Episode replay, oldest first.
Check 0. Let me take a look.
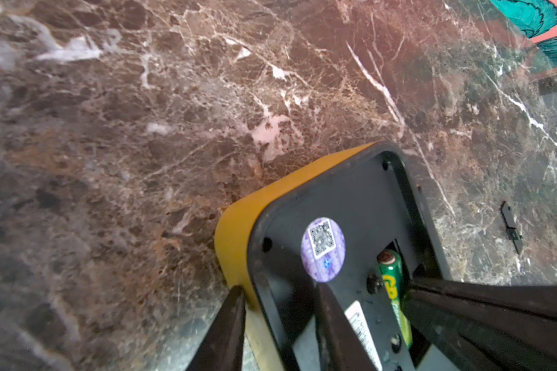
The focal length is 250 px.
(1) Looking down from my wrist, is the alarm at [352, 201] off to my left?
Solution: No
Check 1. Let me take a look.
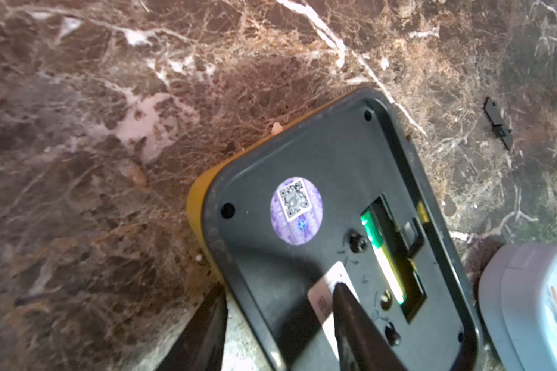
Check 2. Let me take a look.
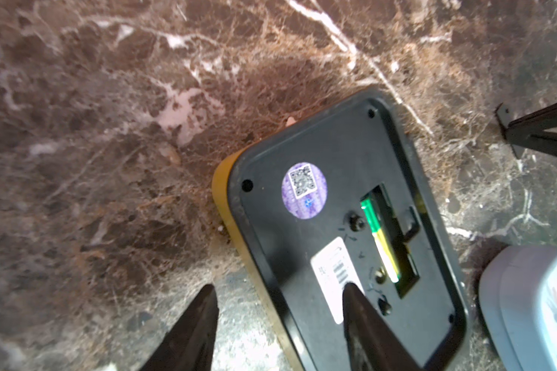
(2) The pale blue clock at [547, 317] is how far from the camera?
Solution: 7.0 inches
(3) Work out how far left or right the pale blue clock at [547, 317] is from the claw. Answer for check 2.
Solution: 7.5 inches to the right
